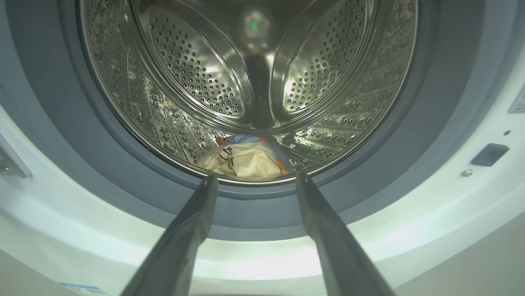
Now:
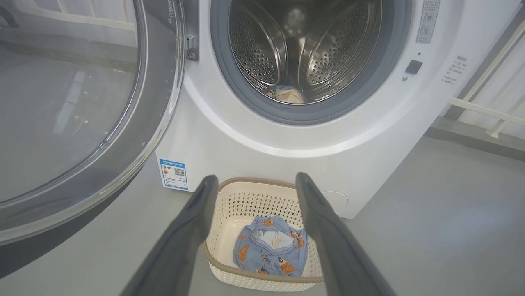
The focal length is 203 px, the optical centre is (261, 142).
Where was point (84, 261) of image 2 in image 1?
out of view
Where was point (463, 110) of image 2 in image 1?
hidden
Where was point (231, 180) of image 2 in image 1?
out of view
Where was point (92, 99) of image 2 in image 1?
out of view
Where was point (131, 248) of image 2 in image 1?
out of view
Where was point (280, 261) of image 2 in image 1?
out of view
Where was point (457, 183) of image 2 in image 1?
hidden
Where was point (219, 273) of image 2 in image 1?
out of view
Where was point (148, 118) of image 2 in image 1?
out of view
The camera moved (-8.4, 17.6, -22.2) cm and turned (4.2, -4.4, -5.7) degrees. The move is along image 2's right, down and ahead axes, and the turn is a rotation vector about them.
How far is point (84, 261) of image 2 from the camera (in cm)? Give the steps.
In image 1: out of view, so can't triangulate
Depth by eye ≈ 41.2 cm
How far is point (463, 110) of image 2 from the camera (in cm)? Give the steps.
In image 1: hidden, so can't triangulate
Depth by eye ≈ 127.9 cm
